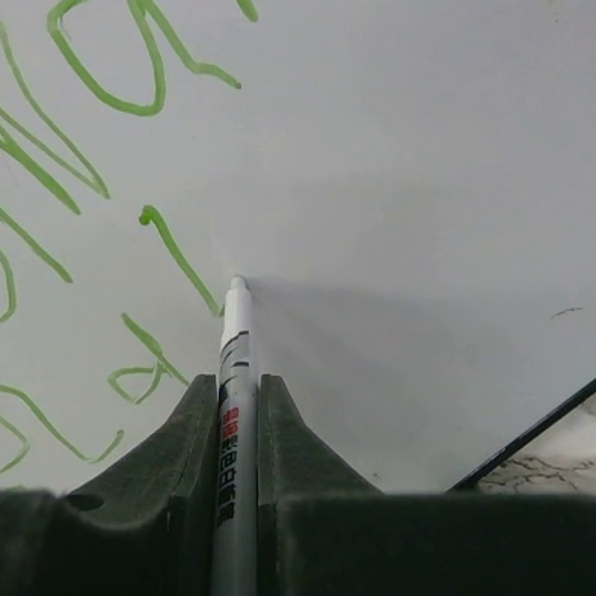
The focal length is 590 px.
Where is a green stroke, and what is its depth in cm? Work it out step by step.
Location: (141, 6)
Endpoints: (90, 91), (168, 21)
Apparent size = √((168 − 90)² + (91 − 21)²) = 105 px
Real size ≈ 2.8 cm
Distance = focal length × real size / apparent size = 590 × 2.8 / 105 = 15.7 cm
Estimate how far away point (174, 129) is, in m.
0.167
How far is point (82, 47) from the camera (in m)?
0.154
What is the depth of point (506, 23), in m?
0.167
